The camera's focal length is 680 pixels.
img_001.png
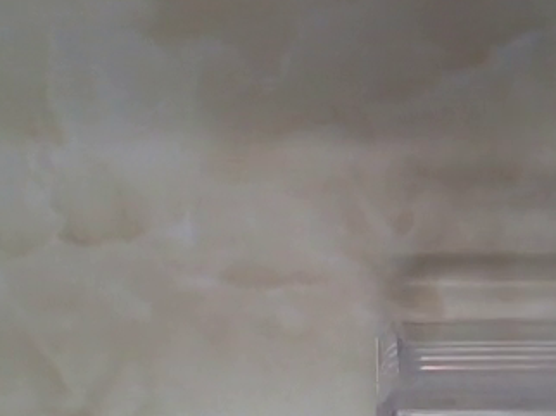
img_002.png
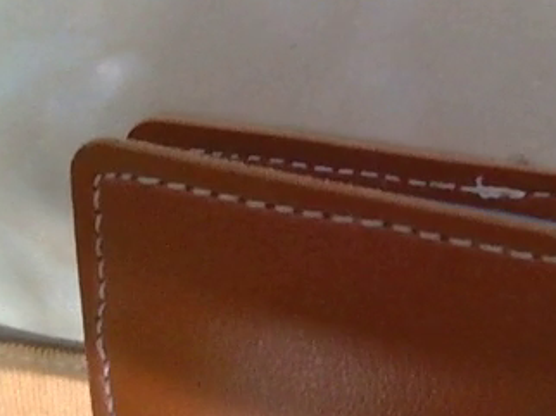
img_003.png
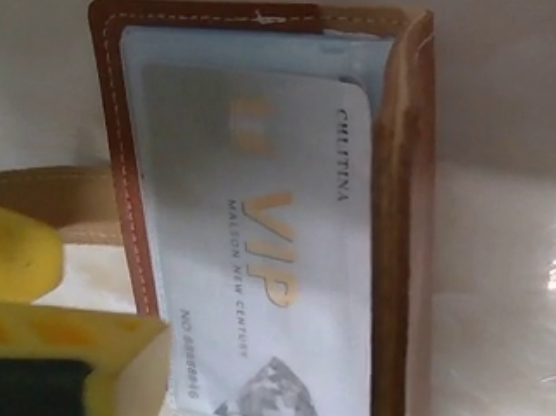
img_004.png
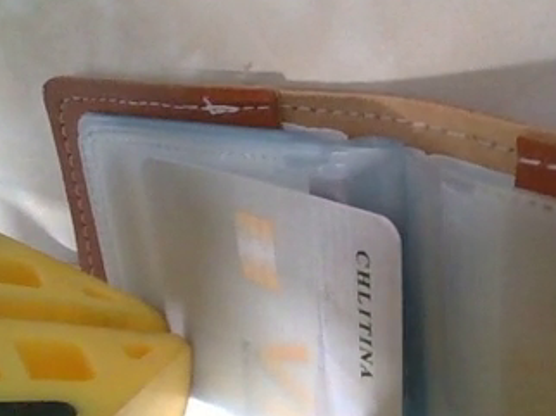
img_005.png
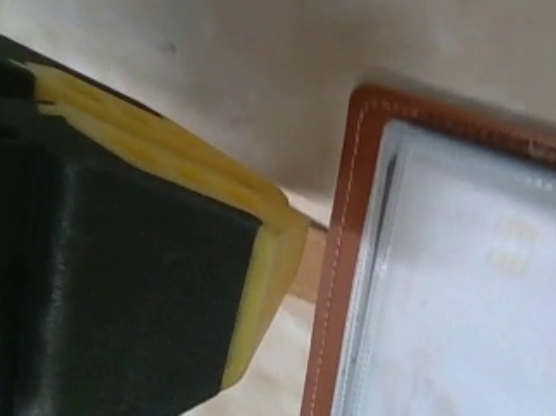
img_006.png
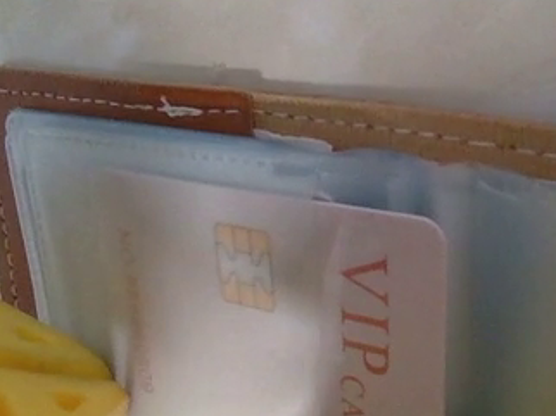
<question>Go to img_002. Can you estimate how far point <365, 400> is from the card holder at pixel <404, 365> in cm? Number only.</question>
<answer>0.7</answer>
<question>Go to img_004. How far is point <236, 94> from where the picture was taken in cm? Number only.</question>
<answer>10.6</answer>
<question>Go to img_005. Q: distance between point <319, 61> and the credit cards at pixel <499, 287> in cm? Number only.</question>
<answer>7.0</answer>
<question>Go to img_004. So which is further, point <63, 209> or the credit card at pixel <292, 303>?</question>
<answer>point <63, 209></answer>
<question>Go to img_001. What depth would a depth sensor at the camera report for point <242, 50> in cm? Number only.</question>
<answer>14.7</answer>
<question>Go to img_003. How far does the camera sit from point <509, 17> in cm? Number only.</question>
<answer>12.4</answer>
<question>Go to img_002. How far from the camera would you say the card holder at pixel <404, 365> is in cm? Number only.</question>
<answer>7.3</answer>
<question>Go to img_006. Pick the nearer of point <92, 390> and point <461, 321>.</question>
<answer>point <461, 321></answer>
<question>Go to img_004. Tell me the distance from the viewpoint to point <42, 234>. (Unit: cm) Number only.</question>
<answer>16.5</answer>
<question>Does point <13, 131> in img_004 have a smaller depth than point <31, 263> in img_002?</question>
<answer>no</answer>
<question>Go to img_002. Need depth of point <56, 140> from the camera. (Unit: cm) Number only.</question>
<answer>9.7</answer>
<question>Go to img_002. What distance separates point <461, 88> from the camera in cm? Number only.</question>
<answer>7.9</answer>
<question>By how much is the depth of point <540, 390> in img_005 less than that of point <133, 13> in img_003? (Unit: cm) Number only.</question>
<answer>2.7</answer>
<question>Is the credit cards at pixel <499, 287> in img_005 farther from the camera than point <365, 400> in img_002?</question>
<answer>yes</answer>
